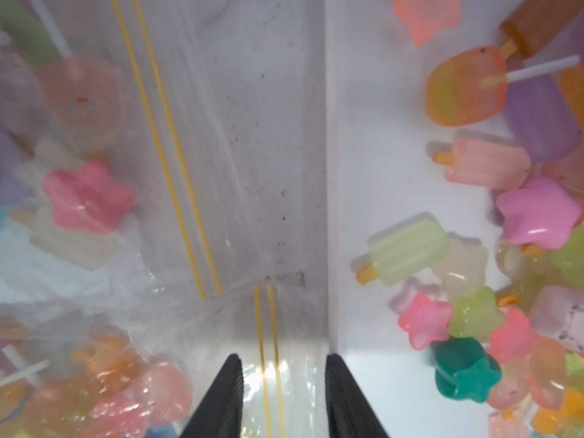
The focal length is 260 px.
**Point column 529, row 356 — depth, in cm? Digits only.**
10.2

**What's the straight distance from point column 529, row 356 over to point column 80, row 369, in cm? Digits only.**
17.2

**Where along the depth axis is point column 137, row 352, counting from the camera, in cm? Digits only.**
10.7

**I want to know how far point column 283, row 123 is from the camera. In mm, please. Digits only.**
93

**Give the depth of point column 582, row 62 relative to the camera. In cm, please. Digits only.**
8.6

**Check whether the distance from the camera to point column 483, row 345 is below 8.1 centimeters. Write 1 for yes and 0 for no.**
0

